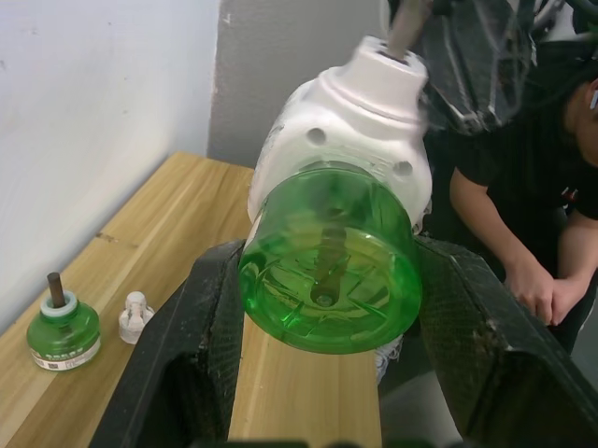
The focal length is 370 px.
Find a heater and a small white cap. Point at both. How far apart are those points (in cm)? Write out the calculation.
Heater: pixel (361, 120), depth ≈ 9.0 cm
Small white cap: pixel (136, 315), depth ≈ 27.8 cm
Gap across the image ≈ 16.7 cm
Depth gap = 27.8 - 9.0 = 18.8 cm
Straight-line distance = √(gap across the image² + depth gap²) = √(16.7² + 18.8²) = 25.1 cm
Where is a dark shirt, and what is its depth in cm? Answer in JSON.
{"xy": [524, 188], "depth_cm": 77.6}
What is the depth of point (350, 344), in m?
0.091
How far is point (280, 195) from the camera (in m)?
0.091
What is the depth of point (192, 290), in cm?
7.1
